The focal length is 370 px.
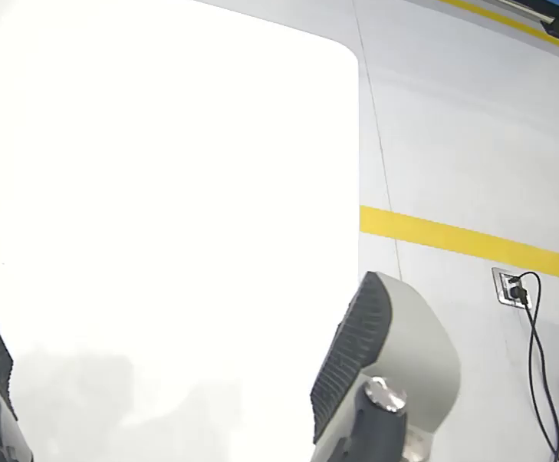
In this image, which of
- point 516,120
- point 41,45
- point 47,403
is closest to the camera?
point 47,403

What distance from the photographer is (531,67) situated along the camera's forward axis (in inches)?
81.24

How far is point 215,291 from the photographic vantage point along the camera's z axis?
0.25 m

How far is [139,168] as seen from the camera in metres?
0.28

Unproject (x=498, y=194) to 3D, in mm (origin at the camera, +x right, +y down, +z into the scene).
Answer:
(726, -111, 1442)

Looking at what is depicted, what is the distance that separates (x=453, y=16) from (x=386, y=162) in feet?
4.08

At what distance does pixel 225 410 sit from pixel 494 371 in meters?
1.01

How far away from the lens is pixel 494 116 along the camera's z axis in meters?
1.71

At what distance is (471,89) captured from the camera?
1765mm

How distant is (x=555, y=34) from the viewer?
2.40m

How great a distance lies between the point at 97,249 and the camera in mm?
240

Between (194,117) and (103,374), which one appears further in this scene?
(194,117)

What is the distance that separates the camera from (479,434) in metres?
0.91

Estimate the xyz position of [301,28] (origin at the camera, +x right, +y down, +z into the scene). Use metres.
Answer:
(0.085, -0.810, 1.616)

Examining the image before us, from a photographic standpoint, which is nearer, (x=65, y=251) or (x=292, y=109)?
(x=65, y=251)

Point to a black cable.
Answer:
(537, 347)

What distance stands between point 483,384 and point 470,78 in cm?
134.2

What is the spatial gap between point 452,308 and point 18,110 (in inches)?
42.88
